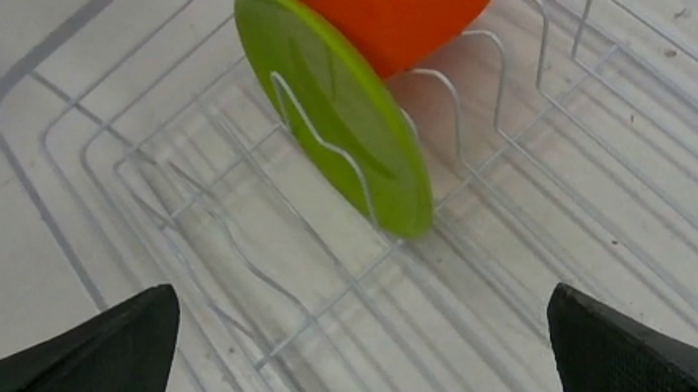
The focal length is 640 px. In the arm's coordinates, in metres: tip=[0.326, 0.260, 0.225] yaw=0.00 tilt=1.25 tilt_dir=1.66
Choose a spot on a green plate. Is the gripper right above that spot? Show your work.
Green plate: pixel (291, 42)
Spot straight below the gripper: (459, 376)
Offset right in the picture ≈ -0.059 m
Offset up in the picture ≈ 0.146 m
Picture right, in the arm's axes = (cos(yaw), sin(yaw)) = (cos(0.00), sin(0.00)) = (1.000, 0.000)
Picture up, in the arm's axes = (-sin(yaw), cos(yaw)) = (0.000, 1.000)
Move = offset right × picture right + offset up × picture up = -0.059 × (1.000, 0.000) + 0.146 × (0.000, 1.000) = (-0.059, 0.146) m
New position = tip + move = (0.326, 0.260) + (-0.059, 0.146) = (0.267, 0.406) m
Length of the move = √((-0.059)² + 0.146²) = 0.157 m
Lined up (within 0.02 m)? 0.157 ≥ 0.02, so no
